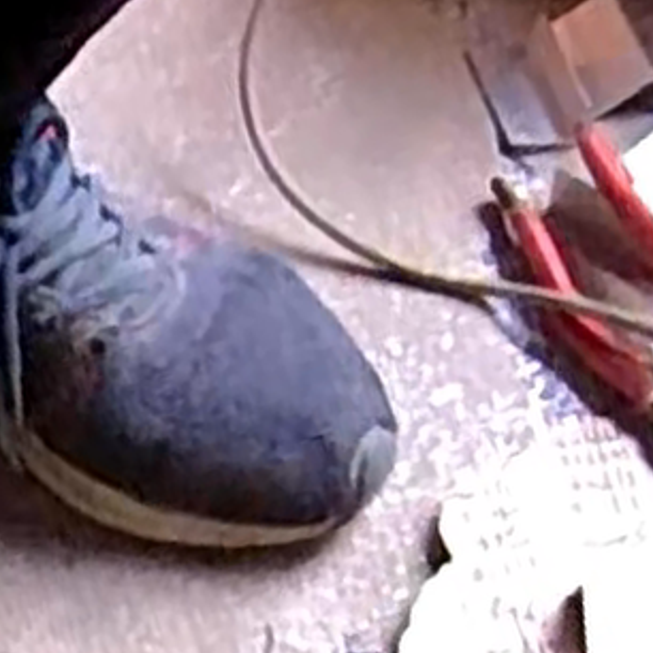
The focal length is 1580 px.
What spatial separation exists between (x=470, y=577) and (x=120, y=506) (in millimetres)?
120

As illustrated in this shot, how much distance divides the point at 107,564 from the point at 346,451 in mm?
91

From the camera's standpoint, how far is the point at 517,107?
66.3cm

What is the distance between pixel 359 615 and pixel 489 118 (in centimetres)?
24.1

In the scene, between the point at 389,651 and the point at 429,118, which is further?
the point at 429,118

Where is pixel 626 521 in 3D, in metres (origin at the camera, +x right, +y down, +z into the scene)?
(0.100, 0.065, 0.529)

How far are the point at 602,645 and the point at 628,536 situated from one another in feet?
0.159

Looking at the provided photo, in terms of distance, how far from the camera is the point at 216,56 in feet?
2.323

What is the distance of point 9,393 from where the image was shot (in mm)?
506

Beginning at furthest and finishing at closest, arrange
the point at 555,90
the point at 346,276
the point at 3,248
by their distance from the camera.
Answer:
the point at 555,90 > the point at 346,276 > the point at 3,248

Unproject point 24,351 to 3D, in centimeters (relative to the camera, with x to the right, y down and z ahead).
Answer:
(-9.7, 0.8, 50.4)

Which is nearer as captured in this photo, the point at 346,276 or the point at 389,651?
the point at 389,651

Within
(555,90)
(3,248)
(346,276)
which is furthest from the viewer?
(555,90)

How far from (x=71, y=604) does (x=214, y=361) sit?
0.094 metres

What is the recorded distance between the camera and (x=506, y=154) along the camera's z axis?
645mm

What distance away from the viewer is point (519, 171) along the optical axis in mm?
638

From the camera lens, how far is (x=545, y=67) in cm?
67.6

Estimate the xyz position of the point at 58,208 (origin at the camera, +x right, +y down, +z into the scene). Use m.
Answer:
(-0.090, -0.040, 0.529)

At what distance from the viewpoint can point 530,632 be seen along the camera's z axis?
497 mm

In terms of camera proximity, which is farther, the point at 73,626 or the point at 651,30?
the point at 651,30

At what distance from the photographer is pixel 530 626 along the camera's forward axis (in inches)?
19.61

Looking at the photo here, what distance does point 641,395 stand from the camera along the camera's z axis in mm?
554

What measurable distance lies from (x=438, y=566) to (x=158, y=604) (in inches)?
3.67
